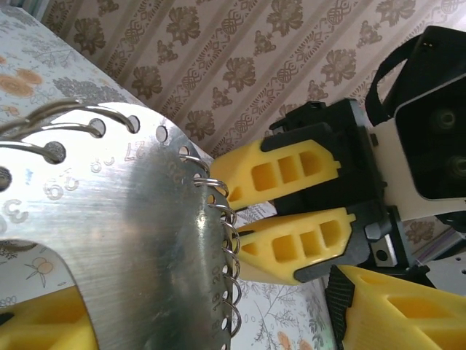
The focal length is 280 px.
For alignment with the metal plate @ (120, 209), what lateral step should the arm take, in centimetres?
left 2.6
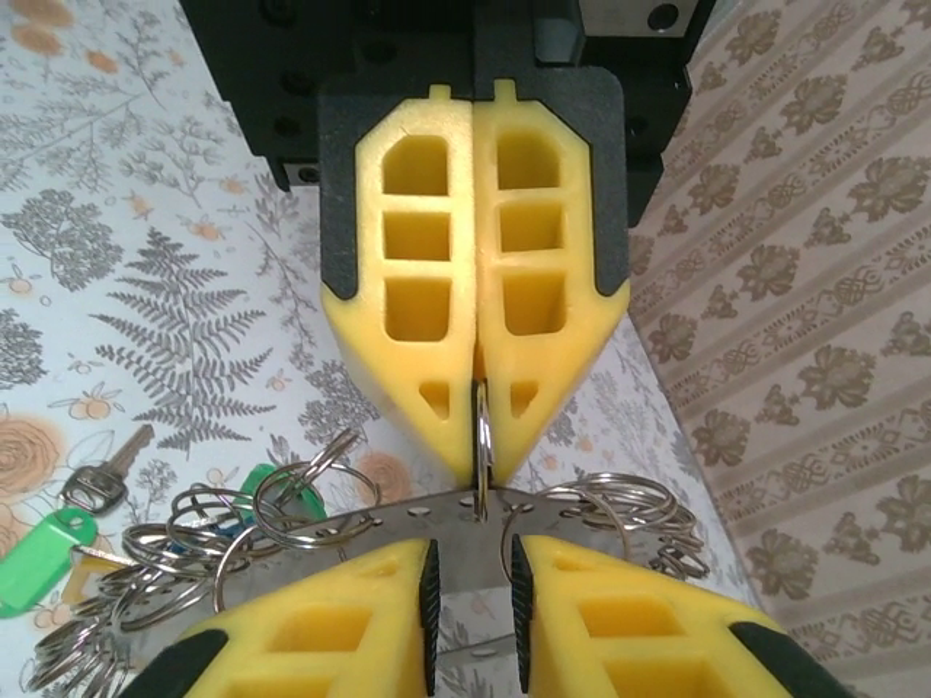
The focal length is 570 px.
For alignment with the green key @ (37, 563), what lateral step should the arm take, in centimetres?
left 18.3
